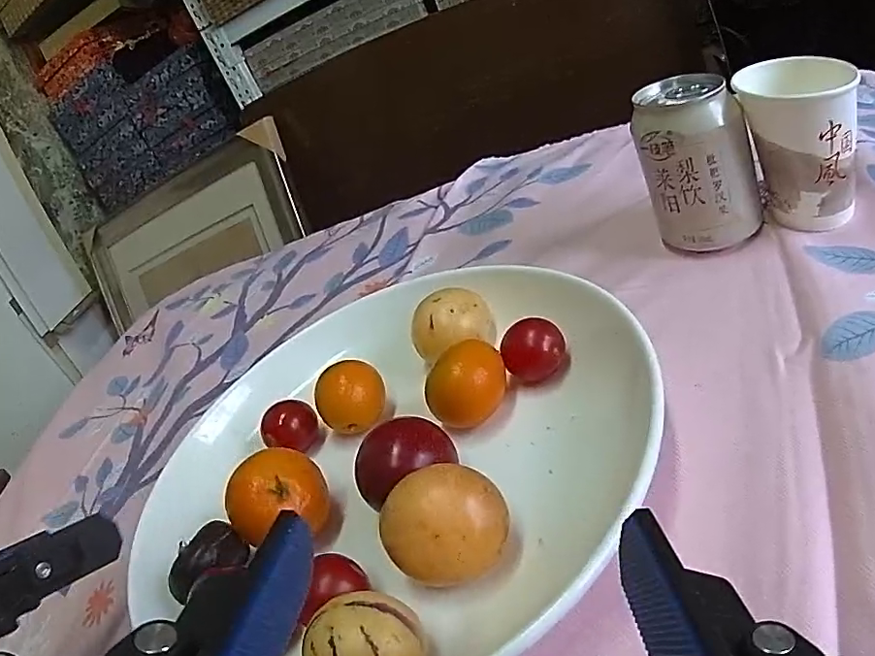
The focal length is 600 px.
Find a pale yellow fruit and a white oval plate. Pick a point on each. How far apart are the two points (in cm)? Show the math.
Pale yellow fruit: pixel (445, 317), depth ≈ 29.8 cm
White oval plate: pixel (569, 449), depth ≈ 23.5 cm
Offset across the image ≈ 7.8 cm
Depth offset = 29.8 - 23.5 = 6.3 cm
Straight-line distance = √(offset across the image² + depth offset²) = √(7.8² + 6.3²) = 10.0 cm
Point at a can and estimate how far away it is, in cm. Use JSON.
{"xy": [688, 125], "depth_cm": 27.1}
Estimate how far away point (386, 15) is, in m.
1.001
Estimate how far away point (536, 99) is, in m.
0.995
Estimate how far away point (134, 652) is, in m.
0.068
